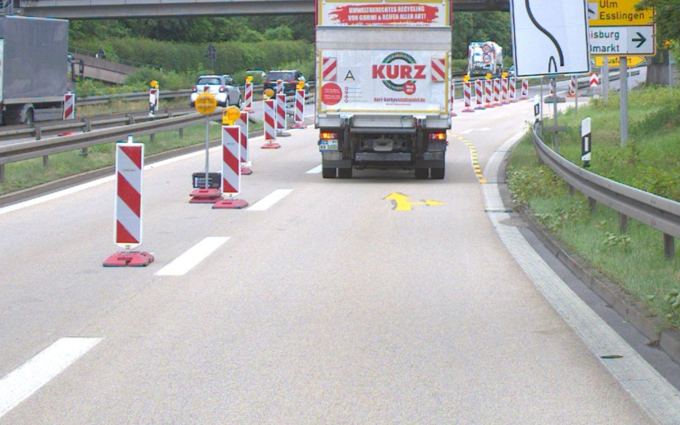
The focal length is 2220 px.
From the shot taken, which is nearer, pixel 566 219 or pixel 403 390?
pixel 403 390

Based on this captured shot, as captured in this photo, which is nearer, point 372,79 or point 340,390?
point 340,390

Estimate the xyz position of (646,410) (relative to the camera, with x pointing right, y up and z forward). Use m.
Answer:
(1.68, -1.08, 12.18)

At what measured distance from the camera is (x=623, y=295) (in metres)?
19.2

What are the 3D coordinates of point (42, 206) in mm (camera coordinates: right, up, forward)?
(-4519, 84, 33900)

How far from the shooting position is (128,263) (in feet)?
75.1

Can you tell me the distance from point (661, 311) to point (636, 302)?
40.3 inches

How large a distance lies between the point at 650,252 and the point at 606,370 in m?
6.81

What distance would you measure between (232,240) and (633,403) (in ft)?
48.9

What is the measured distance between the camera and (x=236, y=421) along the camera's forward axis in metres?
11.7

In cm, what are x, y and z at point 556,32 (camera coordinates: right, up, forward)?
(354, 293, 3613)

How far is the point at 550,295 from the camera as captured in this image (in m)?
20.0

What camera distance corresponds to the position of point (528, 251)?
2555cm

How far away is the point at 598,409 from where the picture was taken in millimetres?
12211

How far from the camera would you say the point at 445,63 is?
40487 millimetres

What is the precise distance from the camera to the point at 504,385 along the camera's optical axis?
13291mm

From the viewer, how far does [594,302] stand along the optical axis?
1915 cm

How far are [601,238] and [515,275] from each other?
71.3 inches

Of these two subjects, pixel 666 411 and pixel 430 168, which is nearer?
pixel 666 411

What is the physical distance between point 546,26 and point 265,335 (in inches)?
810

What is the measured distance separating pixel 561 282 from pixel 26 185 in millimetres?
17736

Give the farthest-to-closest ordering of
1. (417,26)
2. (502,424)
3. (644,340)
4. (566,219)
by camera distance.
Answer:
1. (417,26)
2. (566,219)
3. (644,340)
4. (502,424)

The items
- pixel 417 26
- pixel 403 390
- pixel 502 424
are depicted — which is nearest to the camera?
pixel 502 424
